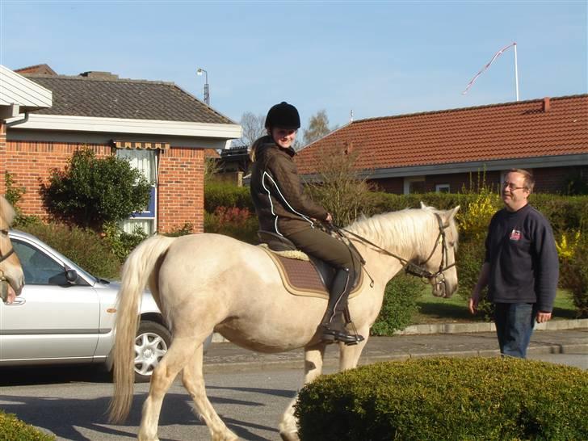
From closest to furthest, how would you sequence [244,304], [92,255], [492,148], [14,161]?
[244,304]
[92,255]
[14,161]
[492,148]

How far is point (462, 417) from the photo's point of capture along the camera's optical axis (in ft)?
16.0

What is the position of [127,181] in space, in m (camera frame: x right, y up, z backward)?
(-4.05, 0.95, -22.66)

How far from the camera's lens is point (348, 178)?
25.6 m

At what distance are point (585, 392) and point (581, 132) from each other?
2963 centimetres

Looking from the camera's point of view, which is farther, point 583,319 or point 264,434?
point 583,319

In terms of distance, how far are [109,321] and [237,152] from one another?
46168 millimetres

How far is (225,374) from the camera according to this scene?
41.2 ft

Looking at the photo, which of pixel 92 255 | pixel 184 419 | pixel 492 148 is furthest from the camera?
pixel 492 148

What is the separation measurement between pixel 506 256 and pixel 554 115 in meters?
29.5

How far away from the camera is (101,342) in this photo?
437 inches

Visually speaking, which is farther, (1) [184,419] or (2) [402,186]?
(2) [402,186]

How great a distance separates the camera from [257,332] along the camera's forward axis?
730cm

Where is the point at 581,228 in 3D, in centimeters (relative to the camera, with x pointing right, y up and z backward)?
(781, -21, -2528)

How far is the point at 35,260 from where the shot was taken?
11117mm

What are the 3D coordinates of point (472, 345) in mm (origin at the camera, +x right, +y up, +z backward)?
(2905, -2035, -15203)

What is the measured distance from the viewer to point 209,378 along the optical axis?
11969 millimetres

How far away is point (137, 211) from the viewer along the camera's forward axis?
23391 mm

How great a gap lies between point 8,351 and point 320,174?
17938mm

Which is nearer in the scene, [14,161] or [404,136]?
[14,161]

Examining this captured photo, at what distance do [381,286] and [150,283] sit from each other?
2033mm

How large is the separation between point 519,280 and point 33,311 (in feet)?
19.2

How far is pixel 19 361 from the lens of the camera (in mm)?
10734
